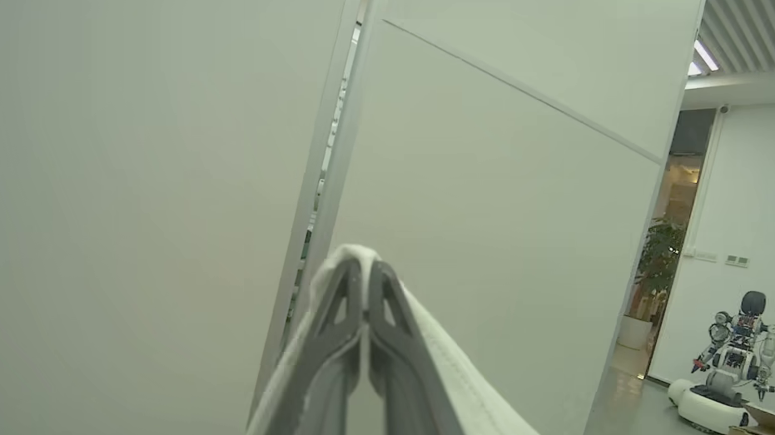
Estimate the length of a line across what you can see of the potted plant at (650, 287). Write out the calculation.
Real size ≈ 141.7 cm
Edge pixels: (633, 348), (671, 220)
Size in the image = √((671 - 633)² + (348 - 220)²) = 134 px
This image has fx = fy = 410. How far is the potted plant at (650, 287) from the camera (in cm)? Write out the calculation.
Distance = focal length · real size / size in the image = 410 · 141.7 / 134 = 433.6 cm
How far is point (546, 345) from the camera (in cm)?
109.1
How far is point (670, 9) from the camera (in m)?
1.084
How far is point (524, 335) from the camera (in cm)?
104.7
